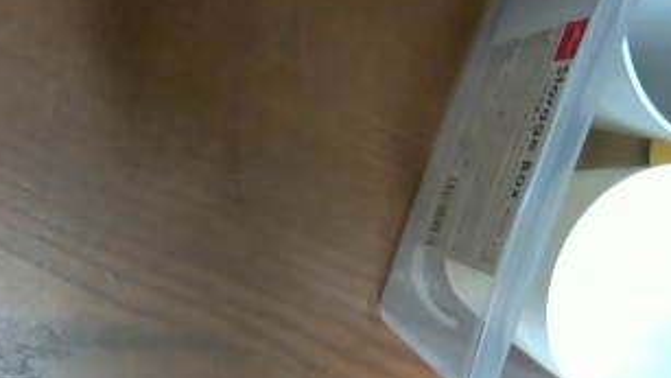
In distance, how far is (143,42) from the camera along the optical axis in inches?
9.96

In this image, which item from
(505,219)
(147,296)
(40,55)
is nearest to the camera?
(505,219)

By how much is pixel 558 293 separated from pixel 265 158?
11.4cm

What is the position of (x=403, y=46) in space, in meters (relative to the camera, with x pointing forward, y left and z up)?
(0.287, -0.025, 0.055)

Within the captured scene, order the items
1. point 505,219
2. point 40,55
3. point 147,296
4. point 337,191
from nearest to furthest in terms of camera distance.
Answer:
point 505,219
point 40,55
point 147,296
point 337,191

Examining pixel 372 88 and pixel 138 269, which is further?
pixel 372 88

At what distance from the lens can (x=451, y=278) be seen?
0.235 metres

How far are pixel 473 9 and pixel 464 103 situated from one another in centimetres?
4.1

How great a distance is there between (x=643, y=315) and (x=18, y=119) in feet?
0.703

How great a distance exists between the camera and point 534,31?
245mm

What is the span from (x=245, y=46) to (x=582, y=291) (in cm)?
14.1

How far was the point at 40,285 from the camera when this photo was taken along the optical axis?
0.248m

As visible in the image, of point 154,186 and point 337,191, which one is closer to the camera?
point 154,186

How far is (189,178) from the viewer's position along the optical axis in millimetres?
263

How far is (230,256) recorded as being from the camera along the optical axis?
271 mm

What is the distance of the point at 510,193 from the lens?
0.215 m

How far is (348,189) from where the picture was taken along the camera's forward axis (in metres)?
0.285

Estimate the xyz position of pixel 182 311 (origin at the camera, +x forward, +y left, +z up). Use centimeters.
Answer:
(26.7, 5.9, -4.7)

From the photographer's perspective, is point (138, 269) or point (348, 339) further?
point (348, 339)

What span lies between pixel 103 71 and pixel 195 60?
0.111 ft

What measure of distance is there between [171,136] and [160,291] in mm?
59

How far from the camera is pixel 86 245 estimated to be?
9.92 inches

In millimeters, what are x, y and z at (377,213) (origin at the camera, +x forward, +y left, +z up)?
(290, -15, -10)
